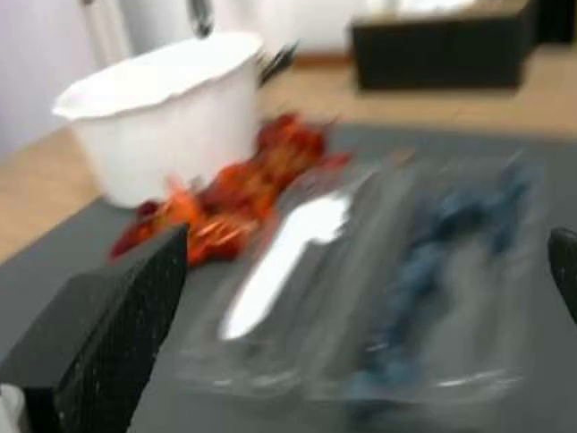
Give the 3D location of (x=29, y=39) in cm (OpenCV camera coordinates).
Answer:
(-48.7, -25.1, 87.0)

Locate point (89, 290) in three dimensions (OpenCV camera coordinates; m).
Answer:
(-0.039, 0.011, 0.090)

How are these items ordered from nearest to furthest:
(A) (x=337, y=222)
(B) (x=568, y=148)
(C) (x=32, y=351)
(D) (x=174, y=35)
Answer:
(C) (x=32, y=351) < (A) (x=337, y=222) < (B) (x=568, y=148) < (D) (x=174, y=35)

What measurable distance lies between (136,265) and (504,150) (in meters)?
0.401

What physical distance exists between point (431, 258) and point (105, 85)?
18.02 inches

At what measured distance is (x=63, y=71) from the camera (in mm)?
915

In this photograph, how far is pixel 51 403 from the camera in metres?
0.070

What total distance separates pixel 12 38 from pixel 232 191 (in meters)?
0.726

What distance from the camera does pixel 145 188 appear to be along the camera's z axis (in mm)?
463

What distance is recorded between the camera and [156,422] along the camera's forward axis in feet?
0.853

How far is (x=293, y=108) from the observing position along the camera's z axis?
63.5 cm

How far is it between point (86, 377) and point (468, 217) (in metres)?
0.287

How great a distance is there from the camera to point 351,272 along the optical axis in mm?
278

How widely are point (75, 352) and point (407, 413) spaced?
0.188 metres

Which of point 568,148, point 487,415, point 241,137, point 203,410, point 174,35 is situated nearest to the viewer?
point 487,415

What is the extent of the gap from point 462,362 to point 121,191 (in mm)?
370

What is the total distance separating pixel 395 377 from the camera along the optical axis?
217 millimetres

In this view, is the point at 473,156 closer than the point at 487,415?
No

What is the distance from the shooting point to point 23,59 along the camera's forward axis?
88.3 cm

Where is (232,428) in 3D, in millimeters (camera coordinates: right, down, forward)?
(-31, 89, 245)

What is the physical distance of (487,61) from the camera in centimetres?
50.6

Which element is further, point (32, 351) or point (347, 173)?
point (347, 173)

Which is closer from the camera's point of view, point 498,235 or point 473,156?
point 498,235
